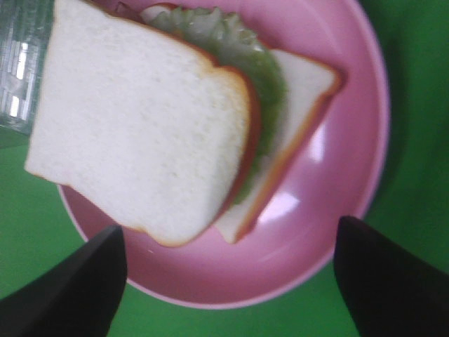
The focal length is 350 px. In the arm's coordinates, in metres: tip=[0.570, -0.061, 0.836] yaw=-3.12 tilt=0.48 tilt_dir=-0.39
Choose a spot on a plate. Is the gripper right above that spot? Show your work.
Plate: pixel (330, 182)
Spot straight below the gripper: (289, 186)
Gap right in the image ≈ 0.023 m
Gap up in the image ≈ 0.006 m
Image right, in the arm's axes = (cos(yaw), sin(yaw)) = (cos(-3.12), sin(-3.12)) = (-1.000, -0.022)
Image up, in the arm's axes = (-sin(yaw), cos(yaw)) = (0.022, -1.000)
Move = gap right × image right + gap up × image up = 0.023 × (-1.000, -0.022) + 0.006 × (0.022, -1.000) = (-0.023, -0.007) m
Goal = tip + move = (0.570, -0.061) + (-0.023, -0.007) = (0.547, -0.068) m
Distance to move = √((-0.023)² + (-0.007)²) = 0.024 m
Lined up (within 0.02 m)? 0.024 ≥ 0.02, so no
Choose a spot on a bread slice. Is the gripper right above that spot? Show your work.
Bread slice: pixel (145, 126)
Spot straight below the gripper: (289, 186)
Gap right in the image ≈ -0.063 m
Gap up in the image ≈ 0.034 m
Image right, in the arm's axes = (cos(yaw), sin(yaw)) = (cos(-3.12), sin(-3.12)) = (-1.000, -0.022)
Image up, in the arm's axes = (-sin(yaw), cos(yaw)) = (0.022, -1.000)
Move = gap right × image right + gap up × image up = -0.063 × (-1.000, -0.022) + 0.034 × (0.022, -1.000) = (0.064, -0.033) m
Goal = tip + move = (0.570, -0.061) + (0.064, -0.033) = (0.634, -0.094) m
Distance to move = √(0.064² + (-0.033)²) = 0.072 m
Lined up (within 0.02 m)? 0.072 ≥ 0.02, so no
